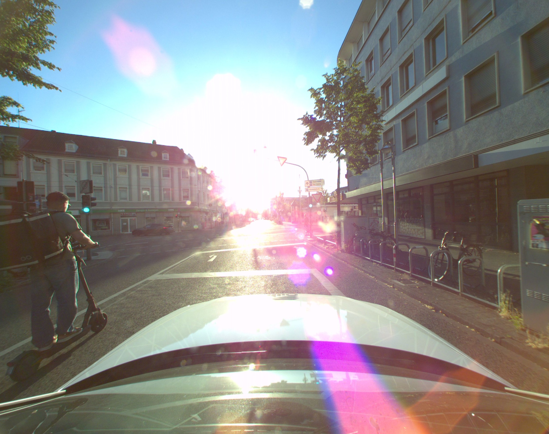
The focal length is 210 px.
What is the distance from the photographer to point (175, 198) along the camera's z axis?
3430 centimetres

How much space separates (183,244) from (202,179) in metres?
28.4

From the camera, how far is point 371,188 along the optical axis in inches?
479

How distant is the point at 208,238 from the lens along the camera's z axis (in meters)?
16.8

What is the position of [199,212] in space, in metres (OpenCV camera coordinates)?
(-14.15, -0.56, 36.68)

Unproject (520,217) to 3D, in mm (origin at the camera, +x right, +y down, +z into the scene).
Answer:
(3059, 28, 2596)

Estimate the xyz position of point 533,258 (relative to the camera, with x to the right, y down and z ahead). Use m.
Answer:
(3.10, 0.51, 2.50)

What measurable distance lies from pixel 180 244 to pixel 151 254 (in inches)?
141

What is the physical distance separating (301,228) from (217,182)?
31706mm

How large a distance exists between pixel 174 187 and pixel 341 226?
3266 centimetres

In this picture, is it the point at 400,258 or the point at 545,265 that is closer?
the point at 545,265

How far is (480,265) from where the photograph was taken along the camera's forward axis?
3.72 meters

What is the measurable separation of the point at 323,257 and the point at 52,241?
23.7 feet

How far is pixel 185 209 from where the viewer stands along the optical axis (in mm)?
34498

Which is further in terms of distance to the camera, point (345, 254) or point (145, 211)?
point (145, 211)

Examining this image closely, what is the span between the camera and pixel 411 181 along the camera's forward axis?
29.3 feet

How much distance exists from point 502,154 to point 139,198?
38.2 meters

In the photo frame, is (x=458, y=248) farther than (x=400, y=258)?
No

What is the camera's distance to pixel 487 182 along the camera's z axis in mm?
10772

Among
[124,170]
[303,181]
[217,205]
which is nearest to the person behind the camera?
[303,181]

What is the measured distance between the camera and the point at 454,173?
7324 millimetres

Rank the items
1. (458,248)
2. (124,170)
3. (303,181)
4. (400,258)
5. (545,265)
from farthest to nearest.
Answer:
(124,170)
(303,181)
(400,258)
(458,248)
(545,265)

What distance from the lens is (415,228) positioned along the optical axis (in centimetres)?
1119
